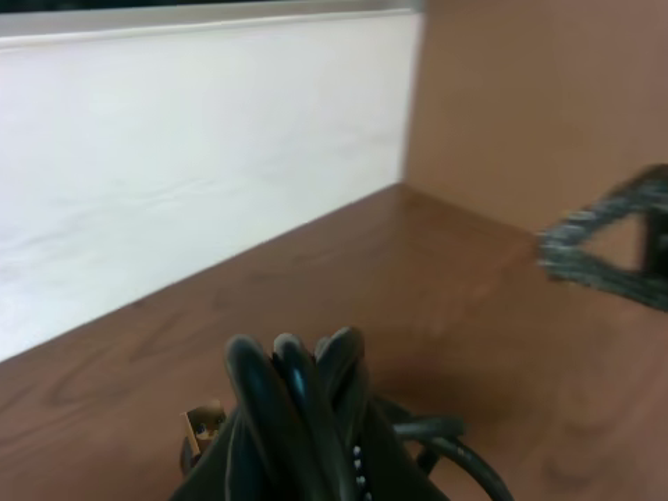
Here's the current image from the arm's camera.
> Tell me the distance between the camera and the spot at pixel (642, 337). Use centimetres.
~65.8 centimetres
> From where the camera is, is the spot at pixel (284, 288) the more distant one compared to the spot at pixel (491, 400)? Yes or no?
Yes
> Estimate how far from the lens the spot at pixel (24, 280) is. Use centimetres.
~52.8 centimetres
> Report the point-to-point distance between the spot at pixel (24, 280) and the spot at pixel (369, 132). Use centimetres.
~65.7 centimetres
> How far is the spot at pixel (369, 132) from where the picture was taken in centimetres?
~92.2 centimetres
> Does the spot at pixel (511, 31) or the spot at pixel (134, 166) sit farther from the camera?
The spot at pixel (511, 31)
